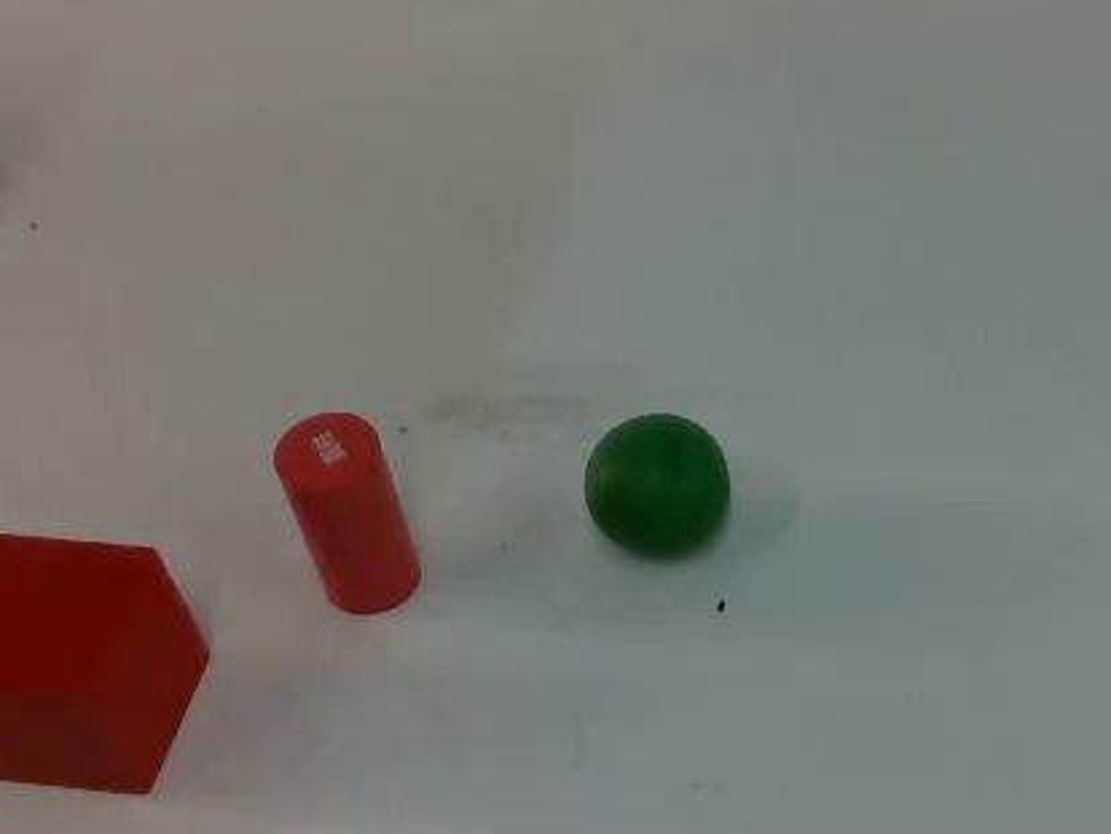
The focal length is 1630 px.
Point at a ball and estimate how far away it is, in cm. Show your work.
Location: (658, 486)
Opposite edges: (586, 486), (731, 486)
Size in the image = 731 - 586 = 145 px
Actual size ~ 4.4 cm
Distance = focal length * actual size / size in the image = 1630 * 4.4 / 145 = 49.5 cm
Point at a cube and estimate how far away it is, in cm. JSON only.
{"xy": [65, 661], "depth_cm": 42.5}
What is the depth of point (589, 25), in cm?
70.1
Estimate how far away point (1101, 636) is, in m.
0.49
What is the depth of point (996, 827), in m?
0.45
